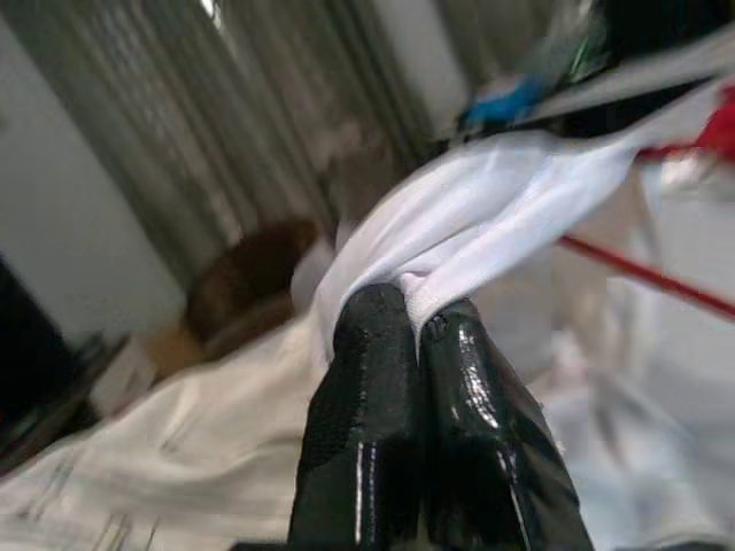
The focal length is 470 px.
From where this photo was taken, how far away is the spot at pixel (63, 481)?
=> 24 cm
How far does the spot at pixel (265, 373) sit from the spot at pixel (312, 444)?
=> 31 cm
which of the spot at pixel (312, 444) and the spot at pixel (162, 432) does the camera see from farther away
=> the spot at pixel (162, 432)
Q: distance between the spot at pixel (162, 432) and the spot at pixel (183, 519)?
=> 6 cm
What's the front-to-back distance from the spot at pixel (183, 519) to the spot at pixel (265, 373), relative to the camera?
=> 11 cm
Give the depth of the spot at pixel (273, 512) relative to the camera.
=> 27 cm
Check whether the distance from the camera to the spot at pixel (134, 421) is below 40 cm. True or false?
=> true
